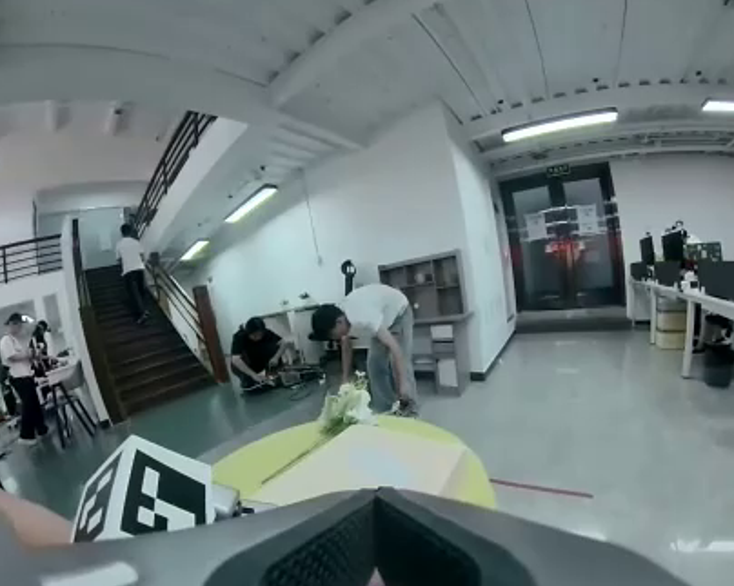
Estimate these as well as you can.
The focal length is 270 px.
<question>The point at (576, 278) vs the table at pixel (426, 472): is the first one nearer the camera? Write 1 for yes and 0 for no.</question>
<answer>0</answer>
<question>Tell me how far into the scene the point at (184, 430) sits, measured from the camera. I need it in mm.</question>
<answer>1858</answer>
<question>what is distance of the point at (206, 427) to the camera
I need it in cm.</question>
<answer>187.8</answer>
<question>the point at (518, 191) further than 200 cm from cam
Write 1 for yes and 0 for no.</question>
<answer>1</answer>
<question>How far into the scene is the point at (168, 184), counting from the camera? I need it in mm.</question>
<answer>3781</answer>
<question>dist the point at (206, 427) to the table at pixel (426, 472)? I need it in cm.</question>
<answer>223.6</answer>
